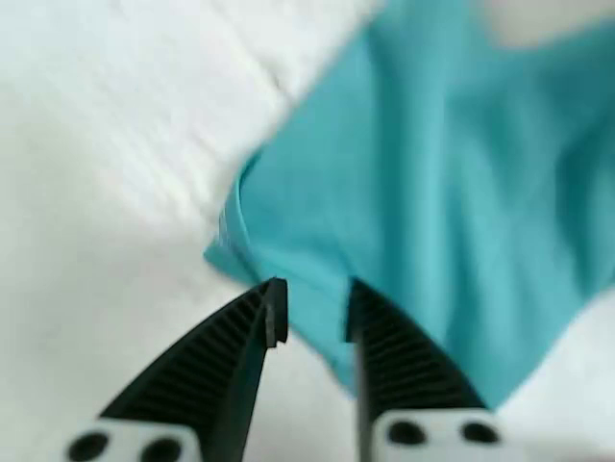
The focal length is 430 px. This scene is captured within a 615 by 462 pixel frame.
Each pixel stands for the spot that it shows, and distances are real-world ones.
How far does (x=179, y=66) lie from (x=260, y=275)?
0.098 metres

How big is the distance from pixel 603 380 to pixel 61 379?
27.9 cm

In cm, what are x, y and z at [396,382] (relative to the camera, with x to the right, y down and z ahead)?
(1.8, 3.1, 8.8)

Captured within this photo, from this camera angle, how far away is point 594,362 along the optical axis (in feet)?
0.636

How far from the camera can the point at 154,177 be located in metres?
0.203

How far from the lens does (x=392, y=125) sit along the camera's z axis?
181 mm

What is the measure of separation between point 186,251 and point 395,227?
100mm

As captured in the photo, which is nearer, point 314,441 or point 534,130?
point 534,130

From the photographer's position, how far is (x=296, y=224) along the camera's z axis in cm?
19.9

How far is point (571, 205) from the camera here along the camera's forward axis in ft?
0.587

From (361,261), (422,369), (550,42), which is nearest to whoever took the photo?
(422,369)

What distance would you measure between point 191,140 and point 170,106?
17 mm

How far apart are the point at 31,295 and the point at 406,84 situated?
0.219 m

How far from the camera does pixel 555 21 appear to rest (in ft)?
0.530

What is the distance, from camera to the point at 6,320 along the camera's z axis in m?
0.242

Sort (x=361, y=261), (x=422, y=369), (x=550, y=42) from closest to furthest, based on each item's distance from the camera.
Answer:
1. (x=422, y=369)
2. (x=550, y=42)
3. (x=361, y=261)

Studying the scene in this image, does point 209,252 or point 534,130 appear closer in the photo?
point 534,130

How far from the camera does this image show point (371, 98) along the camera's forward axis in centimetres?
18.0

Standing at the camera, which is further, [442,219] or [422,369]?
[442,219]

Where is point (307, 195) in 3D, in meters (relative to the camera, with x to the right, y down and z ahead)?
(0.000, -0.016, 0.194)

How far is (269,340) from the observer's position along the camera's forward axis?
0.389ft

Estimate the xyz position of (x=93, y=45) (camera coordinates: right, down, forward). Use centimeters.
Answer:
(-9.4, -8.1, 19.1)

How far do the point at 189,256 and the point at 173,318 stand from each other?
0.036 metres
